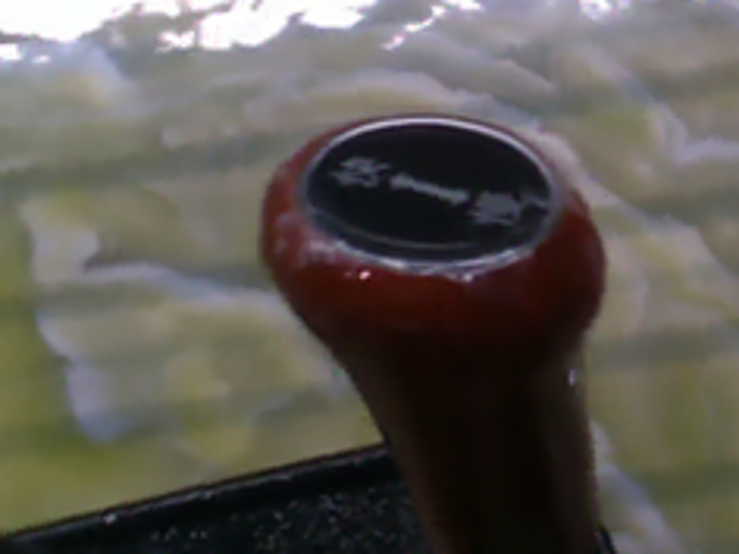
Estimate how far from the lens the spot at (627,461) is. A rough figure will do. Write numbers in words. forty centimetres
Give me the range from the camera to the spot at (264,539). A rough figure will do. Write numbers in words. forty centimetres
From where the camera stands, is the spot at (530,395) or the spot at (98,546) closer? the spot at (530,395)
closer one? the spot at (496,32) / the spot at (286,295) the spot at (286,295)
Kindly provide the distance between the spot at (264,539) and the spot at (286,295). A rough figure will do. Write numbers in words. twenty-two centimetres
